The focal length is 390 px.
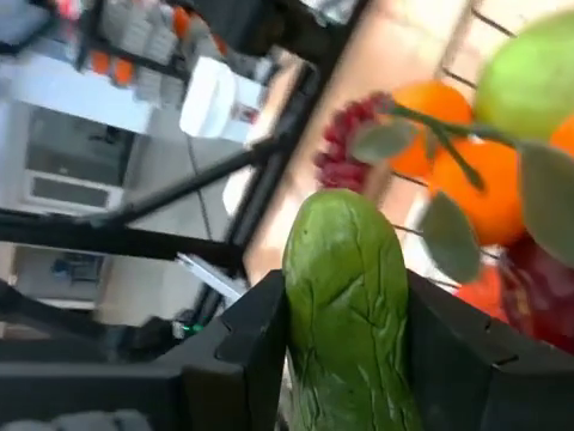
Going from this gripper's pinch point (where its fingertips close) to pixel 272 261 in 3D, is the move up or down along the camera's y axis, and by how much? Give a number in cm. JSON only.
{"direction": "down", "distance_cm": 4.9}

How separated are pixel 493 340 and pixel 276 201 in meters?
0.538

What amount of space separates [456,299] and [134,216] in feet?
1.744

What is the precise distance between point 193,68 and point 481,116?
8.121 ft

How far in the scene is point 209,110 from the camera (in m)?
2.142

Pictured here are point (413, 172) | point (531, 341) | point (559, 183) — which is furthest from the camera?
point (413, 172)

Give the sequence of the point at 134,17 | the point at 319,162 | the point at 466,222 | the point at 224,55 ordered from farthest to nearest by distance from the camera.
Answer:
1. the point at 224,55
2. the point at 134,17
3. the point at 319,162
4. the point at 466,222

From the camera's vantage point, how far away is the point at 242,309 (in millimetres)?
78

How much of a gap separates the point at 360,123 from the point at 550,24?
250 millimetres

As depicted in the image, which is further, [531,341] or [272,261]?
[272,261]

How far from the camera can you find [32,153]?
16.459 feet

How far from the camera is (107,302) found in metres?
5.485

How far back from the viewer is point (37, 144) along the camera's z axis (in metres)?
4.985

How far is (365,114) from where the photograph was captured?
0.397 meters

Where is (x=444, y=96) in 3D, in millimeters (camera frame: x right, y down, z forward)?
(70, -53, 169)

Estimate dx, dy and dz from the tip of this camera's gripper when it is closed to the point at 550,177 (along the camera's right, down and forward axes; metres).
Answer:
(0.068, -0.031, 0.009)

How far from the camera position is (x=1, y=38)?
173mm

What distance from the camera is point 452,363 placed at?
0.224ft

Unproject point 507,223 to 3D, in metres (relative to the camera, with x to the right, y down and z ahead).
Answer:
(0.084, 0.003, 0.143)

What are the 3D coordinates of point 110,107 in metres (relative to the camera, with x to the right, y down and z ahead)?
(-2.262, -1.390, 5.047)

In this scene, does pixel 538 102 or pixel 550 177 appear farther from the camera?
pixel 538 102

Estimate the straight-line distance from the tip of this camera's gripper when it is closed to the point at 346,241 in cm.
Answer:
2.8

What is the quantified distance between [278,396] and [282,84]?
60.8cm

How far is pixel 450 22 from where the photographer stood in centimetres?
35.2

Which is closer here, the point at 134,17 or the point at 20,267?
the point at 134,17

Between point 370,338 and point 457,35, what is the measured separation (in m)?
0.348

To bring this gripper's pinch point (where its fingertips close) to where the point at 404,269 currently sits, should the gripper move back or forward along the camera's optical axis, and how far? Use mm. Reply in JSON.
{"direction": "back", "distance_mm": 20}
